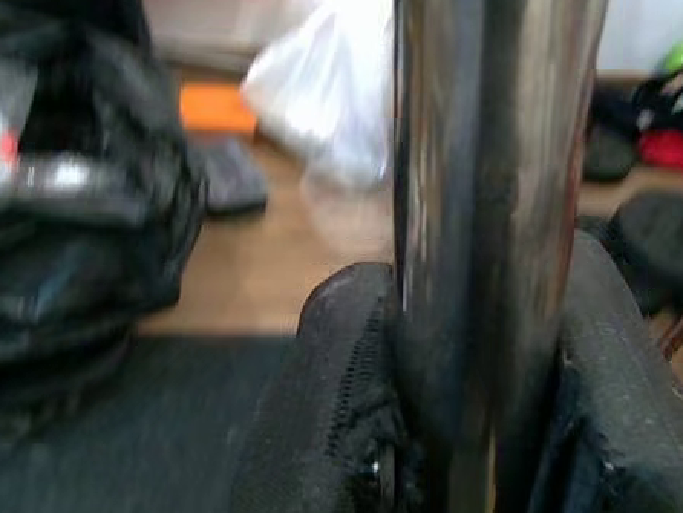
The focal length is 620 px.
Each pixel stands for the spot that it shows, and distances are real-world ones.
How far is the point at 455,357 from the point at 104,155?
620mm

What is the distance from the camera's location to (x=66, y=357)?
1.883 feet

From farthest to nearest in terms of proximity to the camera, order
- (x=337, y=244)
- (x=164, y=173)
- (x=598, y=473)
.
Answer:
1. (x=337, y=244)
2. (x=164, y=173)
3. (x=598, y=473)

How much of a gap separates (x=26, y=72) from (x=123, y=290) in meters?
0.255

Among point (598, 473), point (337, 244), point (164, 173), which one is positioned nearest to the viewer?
point (598, 473)

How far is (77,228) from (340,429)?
1.728 ft

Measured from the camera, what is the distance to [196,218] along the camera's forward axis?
0.587 meters

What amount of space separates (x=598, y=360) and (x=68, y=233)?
21.30 inches

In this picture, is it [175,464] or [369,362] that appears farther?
[175,464]

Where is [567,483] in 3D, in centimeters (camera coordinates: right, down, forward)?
(2.2, 2.2, 6.1)

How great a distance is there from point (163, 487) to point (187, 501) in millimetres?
27

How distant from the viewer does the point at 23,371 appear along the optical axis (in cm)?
56.0

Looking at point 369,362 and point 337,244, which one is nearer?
point 369,362

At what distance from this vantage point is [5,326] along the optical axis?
0.544 metres

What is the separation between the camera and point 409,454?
6.3cm

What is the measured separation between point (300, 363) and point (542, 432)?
2.6 centimetres

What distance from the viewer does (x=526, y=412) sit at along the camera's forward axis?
6.2 centimetres

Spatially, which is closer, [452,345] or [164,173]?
[452,345]

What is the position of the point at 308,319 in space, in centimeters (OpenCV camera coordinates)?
(-0.4, 0.7, 7.4)

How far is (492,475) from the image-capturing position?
6.4 centimetres

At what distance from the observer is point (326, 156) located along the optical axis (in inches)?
37.59

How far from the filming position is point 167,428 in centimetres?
64.0

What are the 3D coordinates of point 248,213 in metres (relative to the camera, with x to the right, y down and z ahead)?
(-0.133, -0.063, 0.906)
